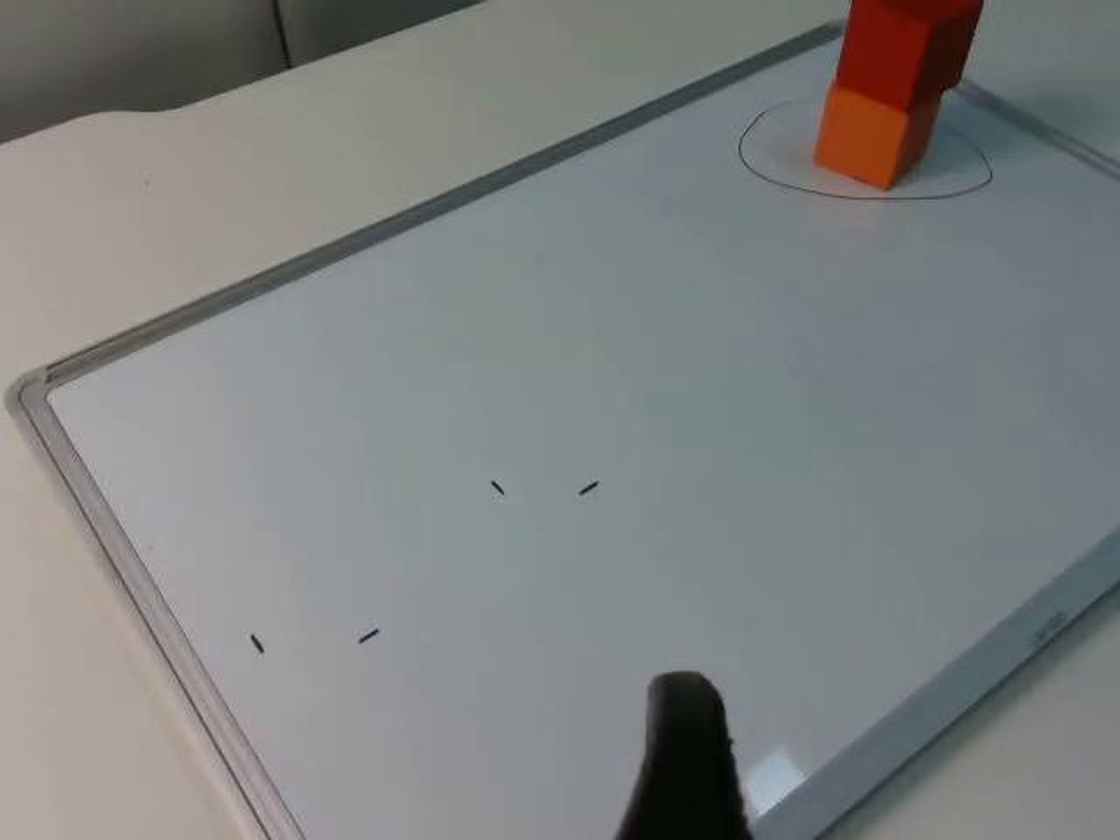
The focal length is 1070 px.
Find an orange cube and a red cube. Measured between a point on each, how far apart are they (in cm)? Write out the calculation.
Orange cube: pixel (872, 144), depth ≈ 61.4 cm
Red cube: pixel (907, 48), depth ≈ 56.7 cm
Difference in the image plane ≈ 3.8 cm
Depth difference = 61.4 - 56.7 = 4.7 cm
Distance = sqrt(difference in the image plane^2 + depth difference^2) = sqrt(3.8^2 + 4.7^2) = 6.0 cm
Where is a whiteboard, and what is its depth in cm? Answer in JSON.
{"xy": [658, 401], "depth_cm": 52.1}
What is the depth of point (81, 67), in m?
0.73
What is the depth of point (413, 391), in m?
0.53
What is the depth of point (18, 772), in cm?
40.6
